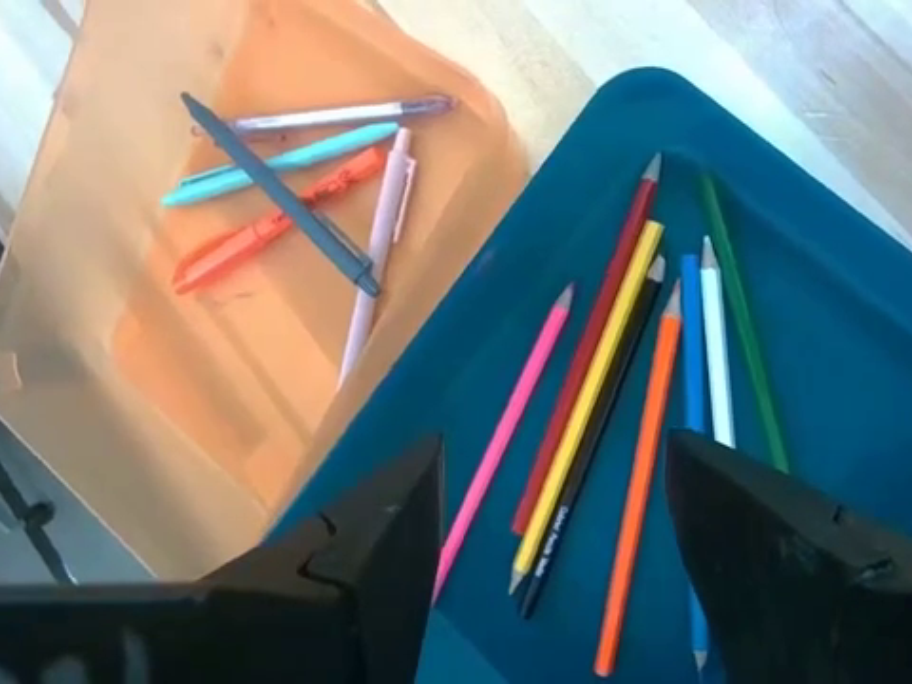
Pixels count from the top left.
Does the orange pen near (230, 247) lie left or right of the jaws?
left
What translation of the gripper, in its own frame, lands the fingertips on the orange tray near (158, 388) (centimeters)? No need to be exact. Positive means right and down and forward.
-20, 9, 23
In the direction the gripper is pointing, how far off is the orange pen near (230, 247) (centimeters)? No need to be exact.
22
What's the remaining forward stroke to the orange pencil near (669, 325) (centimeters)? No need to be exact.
13
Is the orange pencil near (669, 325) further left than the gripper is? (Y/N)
N.
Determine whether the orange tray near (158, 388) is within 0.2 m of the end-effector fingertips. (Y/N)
N.
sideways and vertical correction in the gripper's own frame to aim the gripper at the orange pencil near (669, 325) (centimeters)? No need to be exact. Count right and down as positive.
6, 2
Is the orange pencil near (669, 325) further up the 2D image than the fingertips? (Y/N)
Y.
